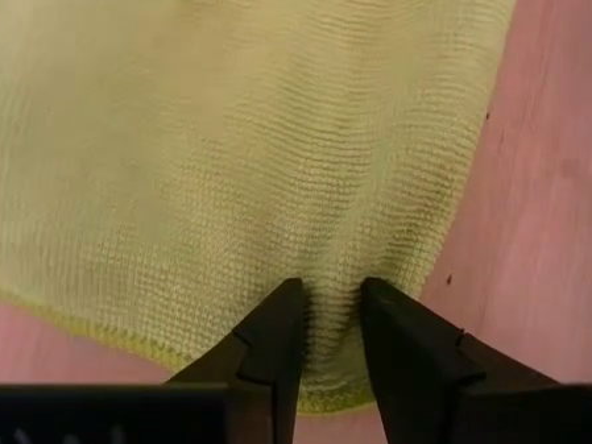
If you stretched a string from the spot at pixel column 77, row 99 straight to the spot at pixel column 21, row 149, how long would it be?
2.0 centimeters

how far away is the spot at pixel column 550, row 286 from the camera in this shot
11.0 centimeters

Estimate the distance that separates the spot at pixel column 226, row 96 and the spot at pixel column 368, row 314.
6.8 centimeters

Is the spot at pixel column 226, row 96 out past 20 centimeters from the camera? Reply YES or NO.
NO

